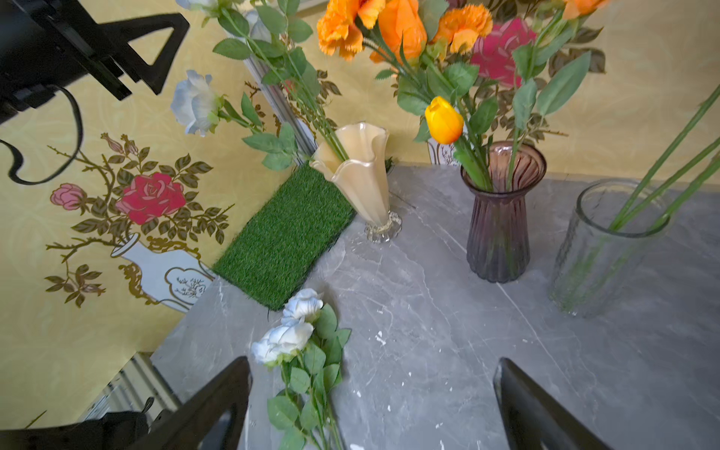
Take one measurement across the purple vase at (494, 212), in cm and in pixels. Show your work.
True span: about 21.8 cm
Edge pixels: (483, 278), (508, 141)
Apparent span = sqrt((508 - 483)^2 + (278 - 141)^2) = 139 px
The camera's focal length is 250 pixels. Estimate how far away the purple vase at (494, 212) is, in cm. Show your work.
Distance from the camera = focal length * true span / apparent span = 250 * 21.8 / 139 = 39.2 cm
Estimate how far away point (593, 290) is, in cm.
31.7
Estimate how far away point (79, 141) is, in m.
0.485
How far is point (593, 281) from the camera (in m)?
0.307
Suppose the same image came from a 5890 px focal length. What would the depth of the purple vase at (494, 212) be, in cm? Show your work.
Distance from the camera = focal length * true span / apparent span = 5890 * 21.8 / 139 = 923.8 cm
